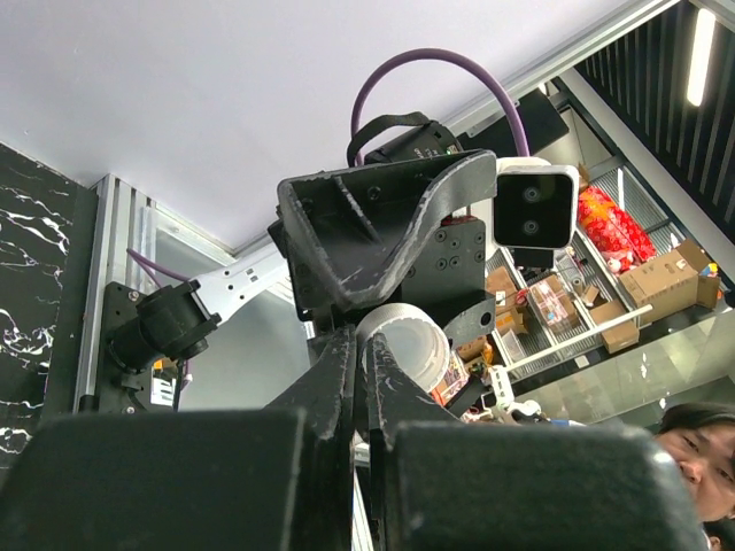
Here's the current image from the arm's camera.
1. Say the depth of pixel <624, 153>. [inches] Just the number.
143.6
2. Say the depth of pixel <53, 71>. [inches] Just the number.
22.8
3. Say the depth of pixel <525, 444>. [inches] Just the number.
1.4
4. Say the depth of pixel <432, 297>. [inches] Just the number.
9.3
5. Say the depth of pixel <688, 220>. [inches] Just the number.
132.6
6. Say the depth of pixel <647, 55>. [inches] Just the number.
131.3
